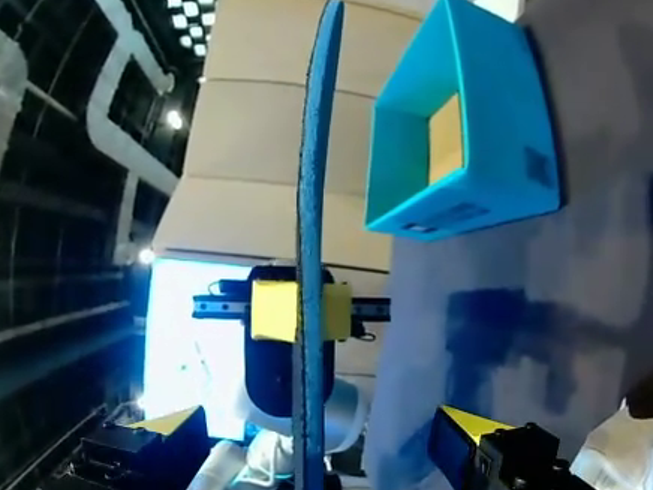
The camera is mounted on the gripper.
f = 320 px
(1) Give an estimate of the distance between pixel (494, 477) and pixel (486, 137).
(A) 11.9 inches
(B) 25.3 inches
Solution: (A) 11.9 inches
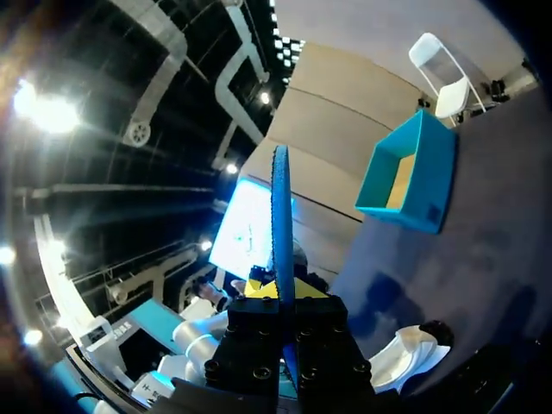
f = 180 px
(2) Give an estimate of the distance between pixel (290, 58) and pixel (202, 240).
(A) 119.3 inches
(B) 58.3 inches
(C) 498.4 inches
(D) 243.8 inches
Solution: (D) 243.8 inches
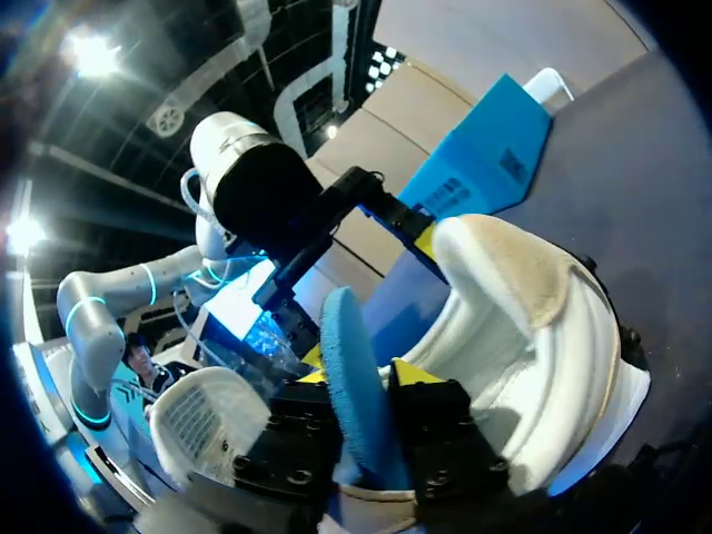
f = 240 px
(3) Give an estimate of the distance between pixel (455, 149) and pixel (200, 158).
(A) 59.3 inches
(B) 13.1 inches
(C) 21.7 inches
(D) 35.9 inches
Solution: (B) 13.1 inches
